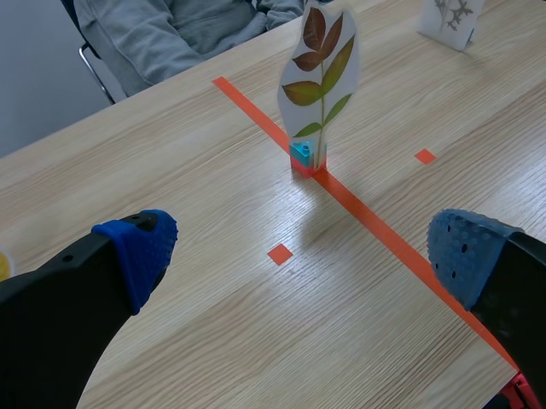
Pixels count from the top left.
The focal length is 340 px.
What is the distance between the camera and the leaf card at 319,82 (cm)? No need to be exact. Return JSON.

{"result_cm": 31}

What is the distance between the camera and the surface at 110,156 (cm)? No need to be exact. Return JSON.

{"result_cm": 47}

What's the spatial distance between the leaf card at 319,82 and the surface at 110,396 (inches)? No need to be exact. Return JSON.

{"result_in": 13}

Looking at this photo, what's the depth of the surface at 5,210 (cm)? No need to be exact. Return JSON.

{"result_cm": 44}

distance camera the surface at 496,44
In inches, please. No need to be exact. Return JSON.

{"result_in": 20}

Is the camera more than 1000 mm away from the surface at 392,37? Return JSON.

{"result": false}

